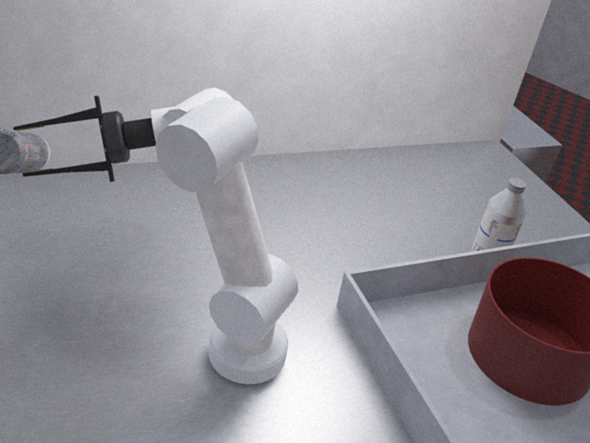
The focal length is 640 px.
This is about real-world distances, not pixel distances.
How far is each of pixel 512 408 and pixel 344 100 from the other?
73.0cm

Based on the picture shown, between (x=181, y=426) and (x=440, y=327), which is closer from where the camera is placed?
(x=181, y=426)

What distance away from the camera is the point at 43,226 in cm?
110.8

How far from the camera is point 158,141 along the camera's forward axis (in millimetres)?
746

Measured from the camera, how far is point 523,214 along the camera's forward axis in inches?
43.91

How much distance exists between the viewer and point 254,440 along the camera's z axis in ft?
2.703

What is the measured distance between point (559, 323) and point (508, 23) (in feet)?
2.261

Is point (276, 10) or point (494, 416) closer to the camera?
point (494, 416)

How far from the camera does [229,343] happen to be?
89.7cm

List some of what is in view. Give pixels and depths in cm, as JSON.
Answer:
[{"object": "bottle", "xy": [502, 218], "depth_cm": 111.4}, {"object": "jar", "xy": [22, 152], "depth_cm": 89.0}]

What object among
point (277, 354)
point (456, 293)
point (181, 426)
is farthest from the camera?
point (456, 293)

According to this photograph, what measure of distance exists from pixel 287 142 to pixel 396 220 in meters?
0.306

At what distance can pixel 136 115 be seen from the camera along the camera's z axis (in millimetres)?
1241

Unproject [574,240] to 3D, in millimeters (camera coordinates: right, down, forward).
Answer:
(506, 34, 1161)

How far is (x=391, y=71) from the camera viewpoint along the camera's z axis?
4.509 ft

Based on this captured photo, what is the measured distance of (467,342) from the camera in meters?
1.011

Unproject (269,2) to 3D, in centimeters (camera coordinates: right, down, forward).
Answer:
(-4.7, -40.6, 119.2)

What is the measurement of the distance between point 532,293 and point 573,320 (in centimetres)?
7.5
